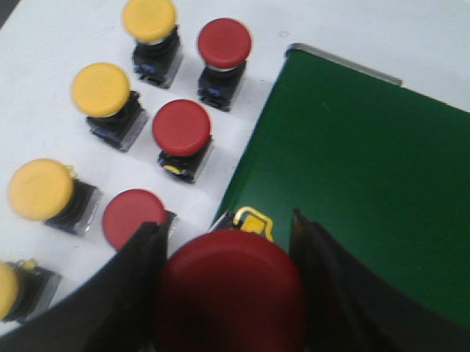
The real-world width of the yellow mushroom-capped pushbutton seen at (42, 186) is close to 4 cm.
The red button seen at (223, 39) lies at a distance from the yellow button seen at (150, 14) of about 5 cm.
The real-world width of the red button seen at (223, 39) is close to 4 cm.
